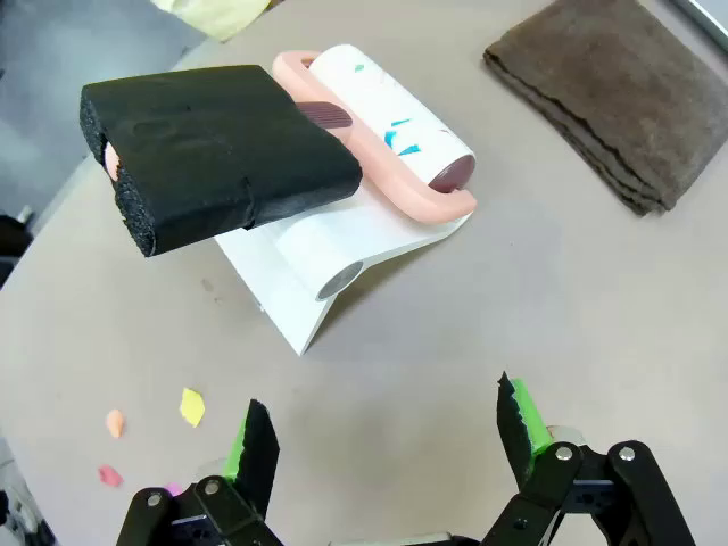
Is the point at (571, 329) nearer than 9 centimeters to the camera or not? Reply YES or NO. NO.
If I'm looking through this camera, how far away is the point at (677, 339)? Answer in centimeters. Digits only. 21.1
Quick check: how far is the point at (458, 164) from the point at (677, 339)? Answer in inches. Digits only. 7.1
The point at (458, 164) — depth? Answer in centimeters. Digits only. 19.0
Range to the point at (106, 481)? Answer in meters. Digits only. 0.255
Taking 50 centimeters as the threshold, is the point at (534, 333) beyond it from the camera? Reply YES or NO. NO.
